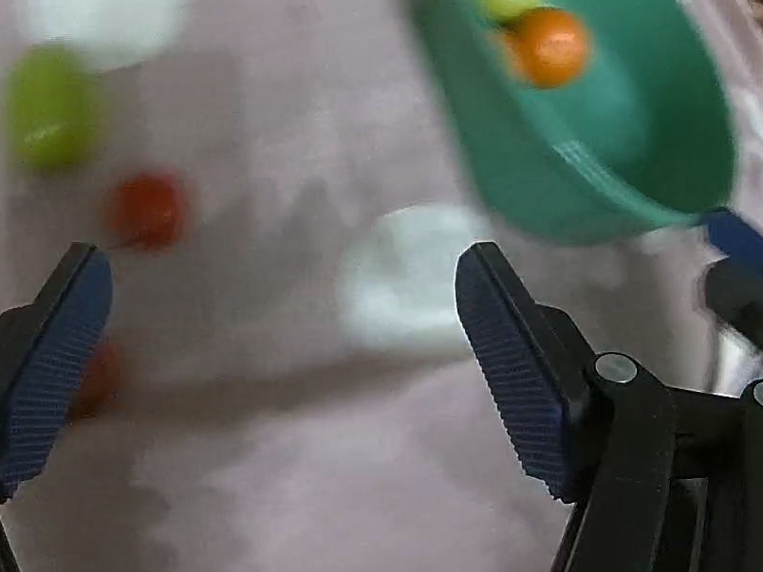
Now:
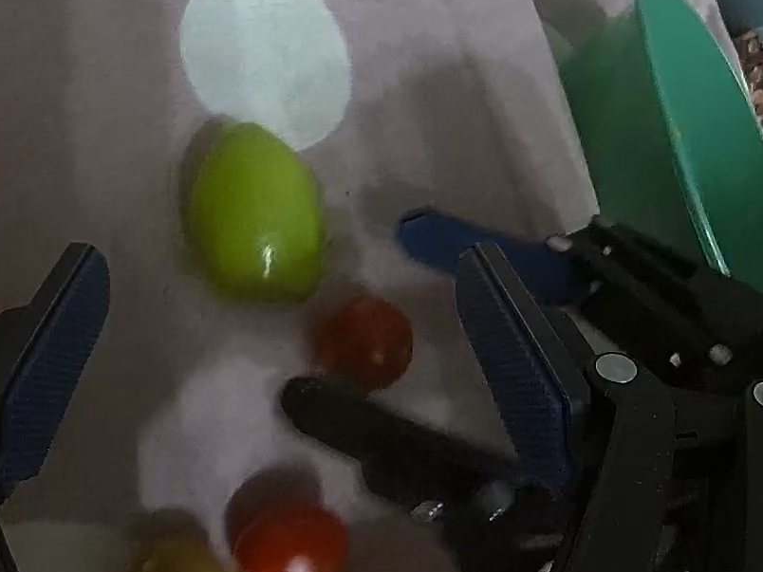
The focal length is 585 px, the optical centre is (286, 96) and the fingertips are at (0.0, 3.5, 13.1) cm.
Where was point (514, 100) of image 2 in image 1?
[333, 12]
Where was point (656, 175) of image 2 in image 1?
[478, 62]
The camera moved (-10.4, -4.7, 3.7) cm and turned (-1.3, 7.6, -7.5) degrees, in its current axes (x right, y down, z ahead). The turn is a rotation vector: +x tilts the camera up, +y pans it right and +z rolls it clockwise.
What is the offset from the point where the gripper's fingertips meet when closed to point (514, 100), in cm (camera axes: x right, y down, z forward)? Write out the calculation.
Same point in image 1: (333, 12)
Lens distortion: small
Without the rotation = (333, 12) rotated by (1.3, -7.6, 7.5) degrees = (267, 0)
Disparity in x = 267 - 514 = -247 px
Pixels from centre = 267 - 286 = -19 px
Depth = (focal length * move right - pixels from centre * move ahead) / disparity = (585 * (-10.4) - (-19) * 3.7) / (-247) = (-6084 - (-70.3)) / (-247) = -6013.7 / (-247) = 24.3 cm
Right of the camera: about 10.0 cm
Down from the camera: about 0.2 cm
Offset = (right, down, depth) - fingertips = (10.0, 0.2, 24.3) - (0.0, 3.5, 13.1) = (10.0, -3.3, 11.2) cm
Between the fingers? no
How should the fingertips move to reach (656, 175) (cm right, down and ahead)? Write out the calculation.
Same point in image 1: (478, 62)
Lens distortion: too large to triangulate
Estimated depth: about 19.8 cm
Right of the camera: about 14.7 cm
Down from the camera: about 3.2 cm
Offset = (right, down, depth) - fingertips = (14.7, 3.2, 19.8) - (0.0, 3.5, 13.1) = (14.7, -0.3, 6.7) cm
Between the fingers? no
